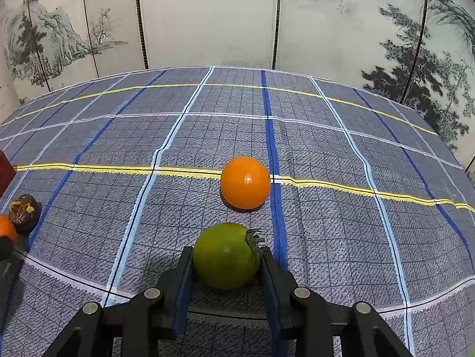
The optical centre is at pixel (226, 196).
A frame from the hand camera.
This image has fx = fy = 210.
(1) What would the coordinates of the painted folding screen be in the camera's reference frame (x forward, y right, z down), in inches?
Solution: (20.6, -1.9, -24.3)
